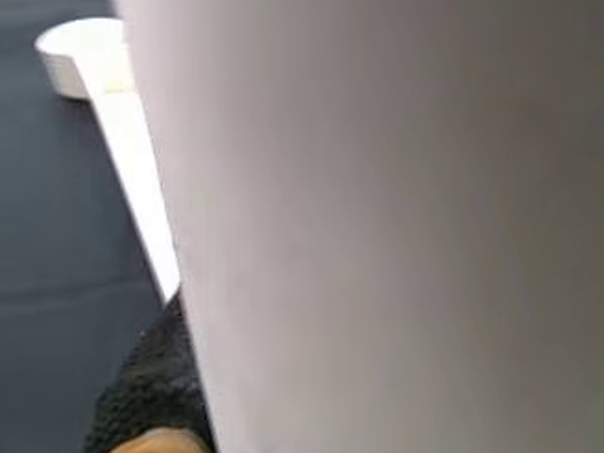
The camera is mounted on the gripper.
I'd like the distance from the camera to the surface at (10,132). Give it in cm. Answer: It's roughly 45.6 cm from the lens.
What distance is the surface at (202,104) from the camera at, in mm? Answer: Roughly 54 mm from the viewpoint.
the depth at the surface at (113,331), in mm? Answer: About 317 mm from the camera.
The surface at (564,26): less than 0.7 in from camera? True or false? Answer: false
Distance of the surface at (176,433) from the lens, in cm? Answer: The surface at (176,433) sits about 7.1 cm away.
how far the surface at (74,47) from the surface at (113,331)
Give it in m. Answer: Somewhere around 0.217 m.
